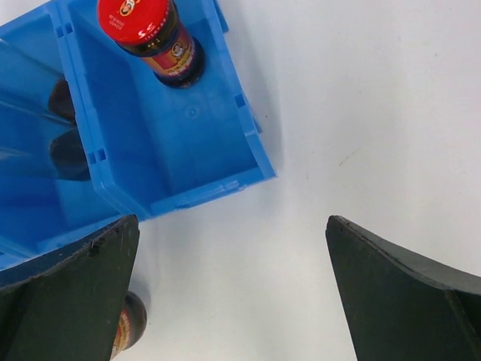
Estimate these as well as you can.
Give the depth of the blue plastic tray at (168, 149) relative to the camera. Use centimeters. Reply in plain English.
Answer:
Approximately 40.8 cm.
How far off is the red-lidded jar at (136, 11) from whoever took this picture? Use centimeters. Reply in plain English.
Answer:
27.6 cm from the camera.
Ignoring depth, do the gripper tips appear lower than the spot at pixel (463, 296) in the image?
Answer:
No.
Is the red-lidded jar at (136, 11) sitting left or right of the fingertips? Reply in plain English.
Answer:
My answer: left.
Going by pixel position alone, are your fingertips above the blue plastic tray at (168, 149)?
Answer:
No.
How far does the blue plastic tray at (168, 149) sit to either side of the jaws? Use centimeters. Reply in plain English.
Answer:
8.1 cm to the left or so.
